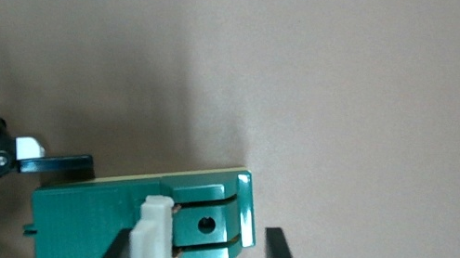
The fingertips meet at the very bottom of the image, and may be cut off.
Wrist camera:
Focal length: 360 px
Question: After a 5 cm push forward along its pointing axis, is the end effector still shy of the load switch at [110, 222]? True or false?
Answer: false

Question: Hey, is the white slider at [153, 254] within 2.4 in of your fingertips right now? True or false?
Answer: true

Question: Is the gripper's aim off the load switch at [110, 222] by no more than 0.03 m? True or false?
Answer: false

